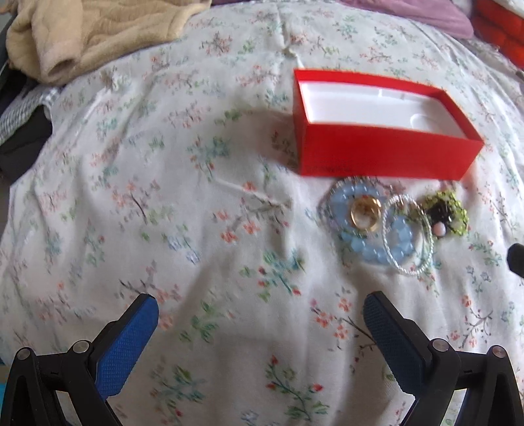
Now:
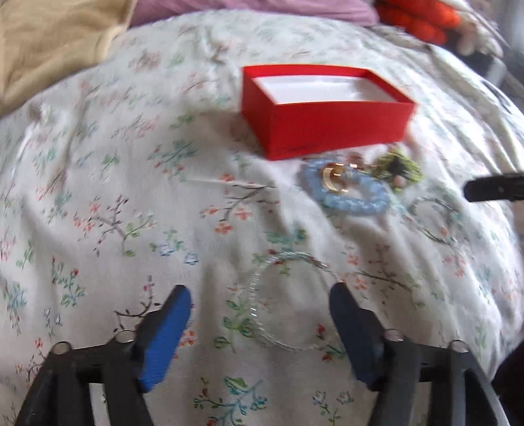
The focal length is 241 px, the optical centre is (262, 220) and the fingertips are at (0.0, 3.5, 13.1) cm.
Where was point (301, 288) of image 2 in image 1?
[272, 316]
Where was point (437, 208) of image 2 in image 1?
[471, 271]
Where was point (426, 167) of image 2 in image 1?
[477, 219]
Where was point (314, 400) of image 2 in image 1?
[243, 416]
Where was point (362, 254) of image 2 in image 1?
[356, 302]
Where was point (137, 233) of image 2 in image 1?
[156, 220]
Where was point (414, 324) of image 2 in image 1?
[373, 394]
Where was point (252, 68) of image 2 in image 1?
[307, 71]
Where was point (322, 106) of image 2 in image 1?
[368, 129]
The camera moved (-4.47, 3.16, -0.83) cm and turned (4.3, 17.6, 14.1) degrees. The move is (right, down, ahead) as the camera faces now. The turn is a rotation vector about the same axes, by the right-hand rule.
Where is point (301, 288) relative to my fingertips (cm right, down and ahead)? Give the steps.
Same point in image 1: (272, 316)
Lens distortion: small
Corrected for the turn = (272, 316) rotated by (-4.3, -17.6, -14.1) degrees = (224, 343)
Disparity in x = 224 − 301 = -77 px
Pixels from centre = 224 − 262 = -38 px
Depth = (focal length × move right − pixels from centre × move ahead) ÷ disparity = (241 × (-4.47) − (-38) × (-0.83)) ÷ (-77) = (-1077.27 − 31.54) ÷ (-77) = -1108.81 ÷ (-77) = 14.4 cm
Right of the camera ≈ 2.4 cm
Down from the camera ≈ 4.2 cm
From the fingertips = (right, down, depth) − fingertips = (2.4, 4.2, 14.4) − (0.0, 3.5, 13.1) = (2.4, 0.7, 1.3) cm
Between the fingers? maybe
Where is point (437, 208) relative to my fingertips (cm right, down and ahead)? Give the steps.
Same point in image 1: (471, 271)
Lens distortion: too large to triangulate
Depth by eye ≈ 20.4 cm
Right of the camera ≈ 18.3 cm
Down from the camera ≈ -1.2 cm
From the fingertips = (right, down, depth) − fingertips = (18.3, -1.2, 20.4) − (0.0, 3.5, 13.1) = (18.3, -4.7, 7.3) cm
Between the fingers? no
